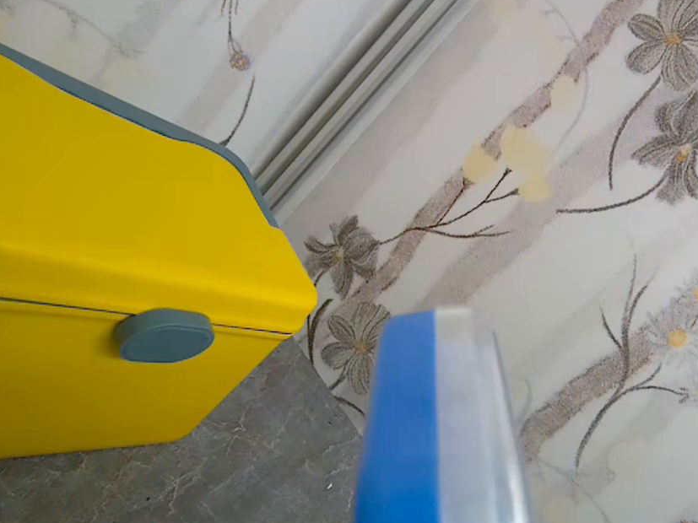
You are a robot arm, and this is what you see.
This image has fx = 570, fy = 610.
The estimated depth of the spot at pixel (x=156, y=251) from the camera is 31 cm.
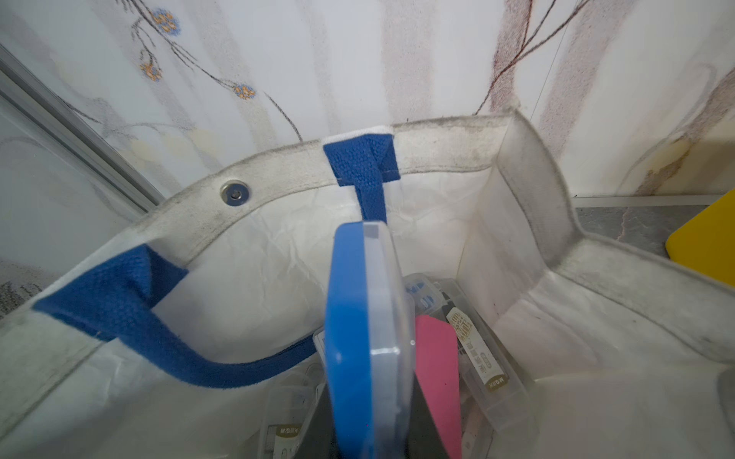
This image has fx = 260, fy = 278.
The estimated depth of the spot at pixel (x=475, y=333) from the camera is 24 cm.
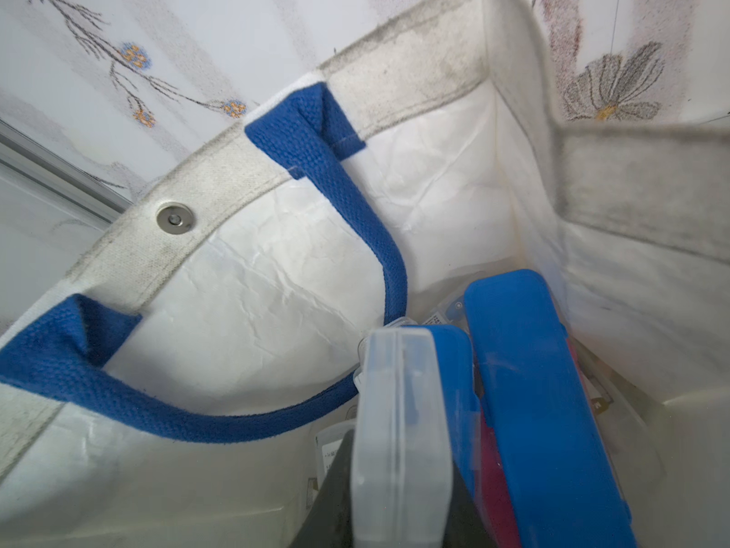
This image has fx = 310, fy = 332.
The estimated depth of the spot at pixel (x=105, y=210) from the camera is 44 cm.
